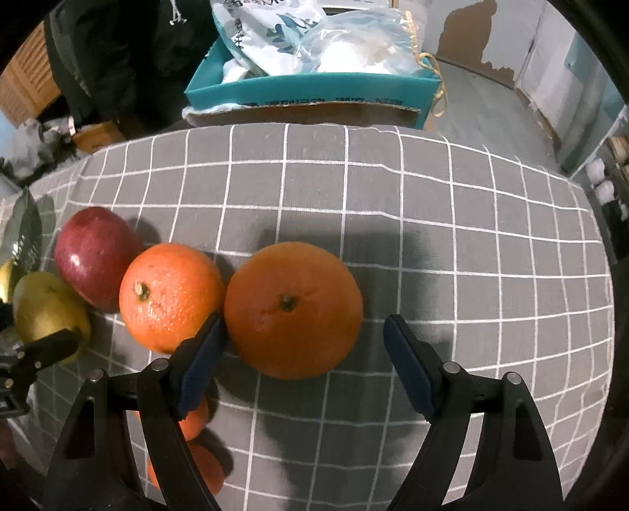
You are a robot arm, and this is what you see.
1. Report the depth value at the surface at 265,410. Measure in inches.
4.8 inches.
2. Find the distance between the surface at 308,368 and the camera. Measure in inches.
3.7 inches.
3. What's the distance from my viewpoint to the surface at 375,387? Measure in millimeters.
123 millimeters.
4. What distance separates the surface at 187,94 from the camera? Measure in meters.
0.250 meters.
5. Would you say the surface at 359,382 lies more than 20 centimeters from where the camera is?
No.
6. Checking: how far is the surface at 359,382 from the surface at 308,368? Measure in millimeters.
50 millimeters.
